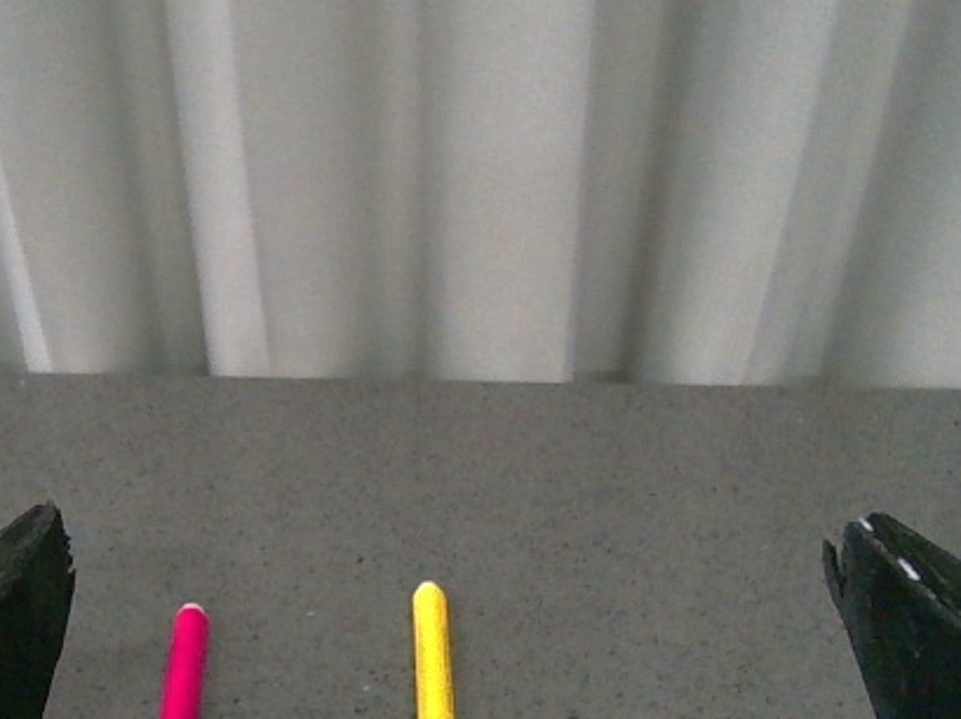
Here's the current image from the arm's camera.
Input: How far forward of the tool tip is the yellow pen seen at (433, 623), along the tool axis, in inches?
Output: 9.3 in.
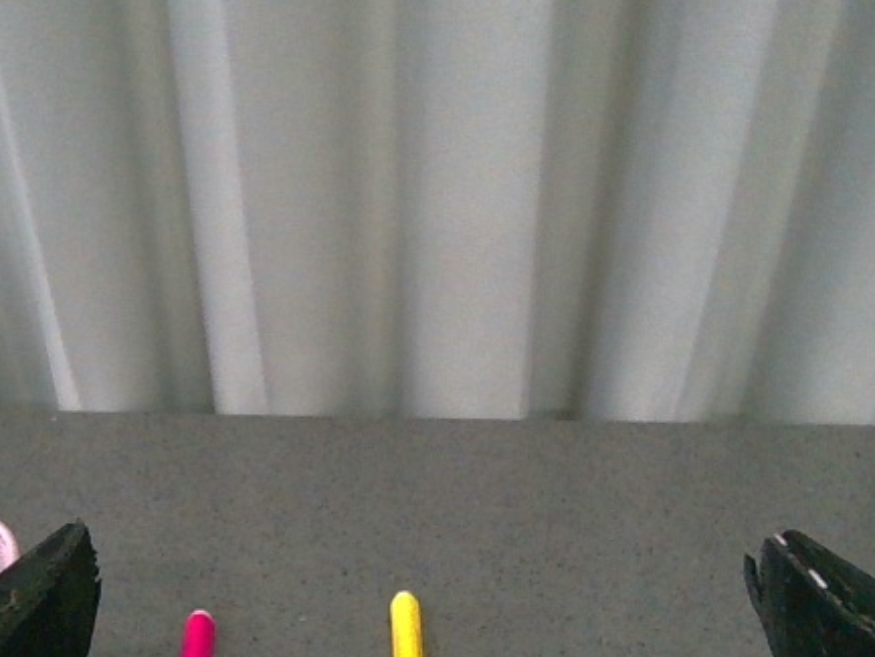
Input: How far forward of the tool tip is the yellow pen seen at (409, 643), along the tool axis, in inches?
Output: 8.8 in.
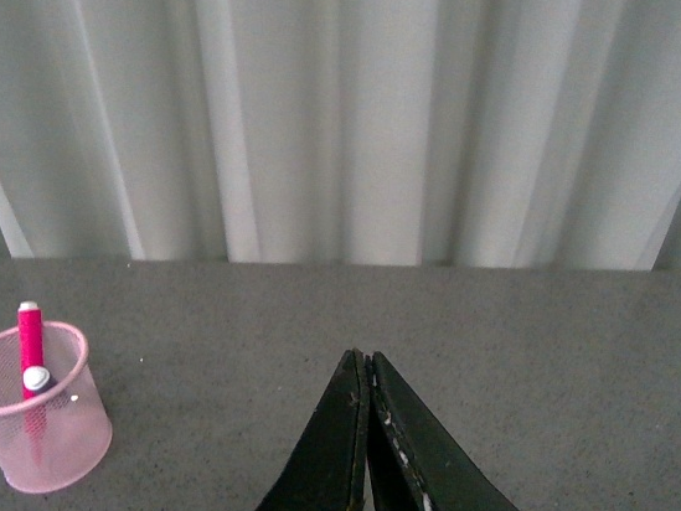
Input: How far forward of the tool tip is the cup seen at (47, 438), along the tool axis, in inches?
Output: 6.1 in.
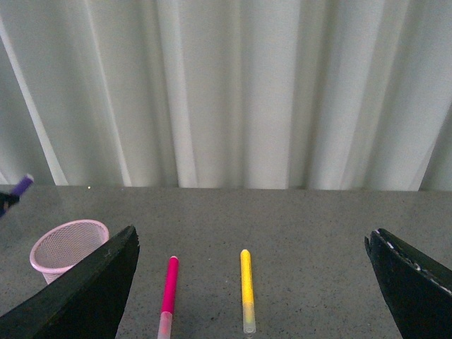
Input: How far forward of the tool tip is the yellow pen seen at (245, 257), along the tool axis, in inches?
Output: 9.7 in.
